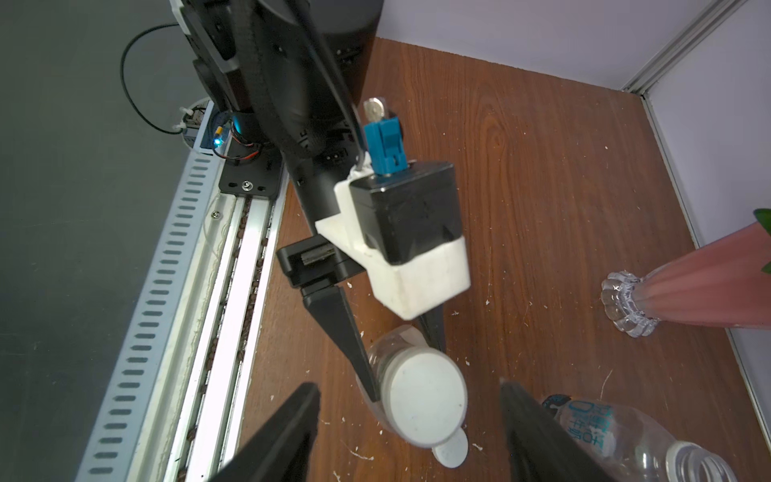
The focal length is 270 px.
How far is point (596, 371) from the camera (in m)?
0.383
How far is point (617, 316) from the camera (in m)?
0.409
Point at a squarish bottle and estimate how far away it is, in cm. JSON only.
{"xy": [638, 452], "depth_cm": 21.8}
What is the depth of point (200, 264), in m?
0.322
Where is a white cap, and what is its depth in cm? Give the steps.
Position in the image: (424, 385)
Edges: (382, 397), (467, 397)
Size in the image = 467 - 382 = 85 px
Actual size ≈ 4.6 cm
Distance from the camera = focal length * actual size / size in the image = 270 * 4.6 / 85 = 14.6 cm
